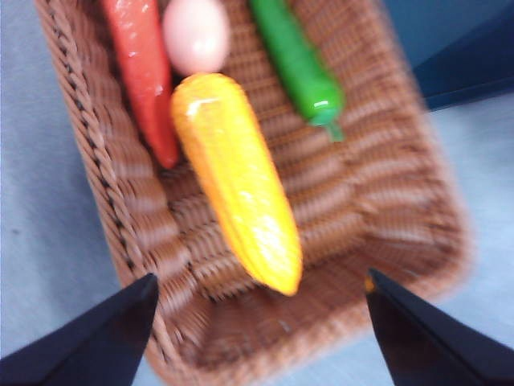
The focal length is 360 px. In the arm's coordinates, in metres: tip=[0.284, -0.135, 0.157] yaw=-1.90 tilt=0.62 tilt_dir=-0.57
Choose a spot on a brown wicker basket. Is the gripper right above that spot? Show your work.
Brown wicker basket: at (393, 201)
Spot straight below the gripper: (234, 282)
Error right in the picture ≈ 0.106 m
Error up in the picture ≈ 0.054 m
Picture right, in the arm's axes = (cos(yaw), sin(yaw)) = (cos(-1.90), sin(-1.90)) = (-0.323, -0.946)
Picture up, in the arm's axes = (-sin(yaw), cos(yaw)) = (0.946, -0.323)
Move = error right × picture right + error up × picture up = 0.106 × (-0.323, -0.946) + 0.054 × (0.946, -0.323) = (0.017, -0.118) m
Target = tip + move = (0.284, -0.135) + (0.017, -0.118) = (0.301, -0.253) m
Distance to move = √(0.017² + (-0.118)²) = 0.119 m
Lined up (within 0.02 m)? 0.119 ≥ 0.02, so no
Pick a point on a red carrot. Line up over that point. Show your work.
Red carrot: at (144, 73)
Spot straight below the gripper: (234, 282)
Error right in the picture ≈ -0.061 m
Error up in the picture ≈ 0.125 m
Picture right, in the arm's axes = (cos(yaw), sin(yaw)) = (cos(-1.90), sin(-1.90)) = (-0.323, -0.946)
Picture up, in the arm's axes = (-sin(yaw), cos(yaw)) = (0.946, -0.323)
Move = error right × picture right + error up × picture up = -0.061 × (-0.323, -0.946) + 0.125 × (0.946, -0.323) = (0.138, 0.017) m
Target = tip + move = (0.284, -0.135) + (0.138, 0.017) = (0.422, -0.118) m
Distance to move = √(0.138² + 0.017²) = 0.139 m
Lined up before moving (within 0.02 m)? 0.139 ≥ 0.02, so no
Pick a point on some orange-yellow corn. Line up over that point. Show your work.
Orange-yellow corn: at (236, 181)
Spot straight below the gripper: (234, 282)
Error right in the picture ≈ -0.004 m
Error up in the picture ≈ 0.057 m
Picture right, in the arm's axes = (cos(yaw), sin(yaw)) = (cos(-1.90), sin(-1.90)) = (-0.323, -0.946)
Picture up, in the arm's axes = (-sin(yaw), cos(yaw)) = (0.946, -0.323)
Move = error right × picture right + error up × picture up = -0.004 × (-0.323, -0.946) + 0.057 × (0.946, -0.323) = (0.055, -0.015) m
Target = tip + move = (0.284, -0.135) + (0.055, -0.015) = (0.339, -0.150) m
Distance to move = √(0.055² + (-0.015)²) = 0.057 m
Lined up before moving (within 0.02 m)? 0.057 ≥ 0.02, so no
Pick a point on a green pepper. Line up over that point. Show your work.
Green pepper: at (300, 67)
Spot straight below the gripper: (234, 282)
Error right in the picture ≈ 0.040 m
Error up in the picture ≈ 0.142 m
Picture right, in the arm's axes = (cos(yaw), sin(yaw)) = (cos(-1.90), sin(-1.90)) = (-0.323, -0.946)
Picture up, in the arm's axes = (-sin(yaw), cos(yaw)) = (0.946, -0.323)
Move = error right × picture right + error up × picture up = 0.040 × (-0.323, -0.946) + 0.142 × (0.946, -0.323) = (0.121, -0.084) m
Target = tip + move = (0.284, -0.135) + (0.121, -0.084) = (0.405, -0.219) m
Distance to move = √(0.121² + (-0.084)²) = 0.147 m
Lined up before moving (within 0.02 m)? 0.147 ≥ 0.02, so no
